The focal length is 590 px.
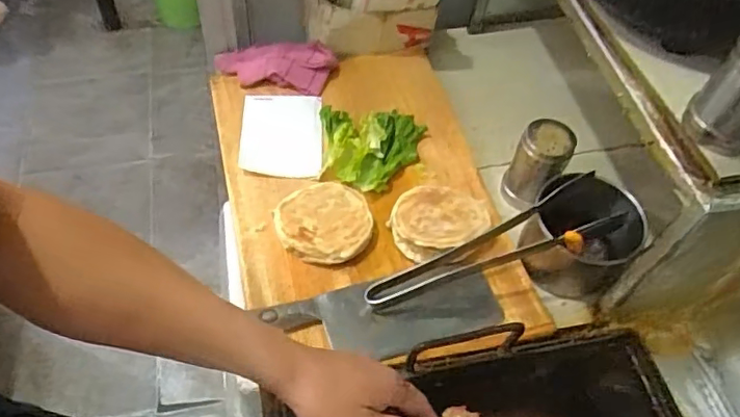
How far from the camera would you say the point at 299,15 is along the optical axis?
0.87m

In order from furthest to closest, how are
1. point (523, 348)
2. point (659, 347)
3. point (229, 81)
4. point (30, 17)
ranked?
point (30, 17)
point (229, 81)
point (659, 347)
point (523, 348)

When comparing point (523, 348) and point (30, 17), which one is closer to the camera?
point (523, 348)

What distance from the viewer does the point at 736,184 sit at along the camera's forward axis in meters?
0.54

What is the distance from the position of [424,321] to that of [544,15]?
22.13 inches

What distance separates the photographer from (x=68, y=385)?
4.454 feet

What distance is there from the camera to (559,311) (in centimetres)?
72.6

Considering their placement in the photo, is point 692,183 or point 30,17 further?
point 30,17

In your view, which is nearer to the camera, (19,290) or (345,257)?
(19,290)

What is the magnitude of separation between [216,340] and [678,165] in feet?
1.44

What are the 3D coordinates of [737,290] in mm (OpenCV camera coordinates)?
(388, 88, 653)

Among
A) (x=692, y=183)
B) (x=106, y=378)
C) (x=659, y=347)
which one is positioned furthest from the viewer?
(x=106, y=378)

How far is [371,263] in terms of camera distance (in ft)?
2.33

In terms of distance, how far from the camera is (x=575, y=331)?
2.299 ft

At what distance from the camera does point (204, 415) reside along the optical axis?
1.35 metres

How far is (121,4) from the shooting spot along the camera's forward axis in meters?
2.19

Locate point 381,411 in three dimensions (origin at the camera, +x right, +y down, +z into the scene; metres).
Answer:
(0.009, 0.155, 0.447)

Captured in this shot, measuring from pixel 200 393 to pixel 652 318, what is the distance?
40.86 inches

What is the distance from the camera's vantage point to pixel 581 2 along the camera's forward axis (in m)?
0.70

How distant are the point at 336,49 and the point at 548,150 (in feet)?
1.26

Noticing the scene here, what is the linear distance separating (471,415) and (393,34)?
1.815ft

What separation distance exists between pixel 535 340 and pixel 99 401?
111.8 centimetres

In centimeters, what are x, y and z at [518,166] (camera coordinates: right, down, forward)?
(18.2, -5.1, 74.4)
